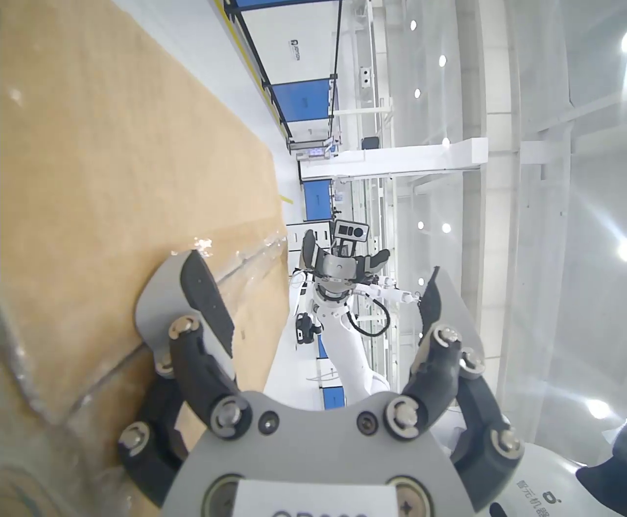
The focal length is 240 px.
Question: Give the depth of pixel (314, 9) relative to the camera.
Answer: 2.17 m

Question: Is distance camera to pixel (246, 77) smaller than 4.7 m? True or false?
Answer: true

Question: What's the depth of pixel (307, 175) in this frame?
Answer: 6.80 m

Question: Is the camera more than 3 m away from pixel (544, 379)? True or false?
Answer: true

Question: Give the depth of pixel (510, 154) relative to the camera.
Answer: 5.13 m

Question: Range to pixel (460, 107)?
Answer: 5.99 m

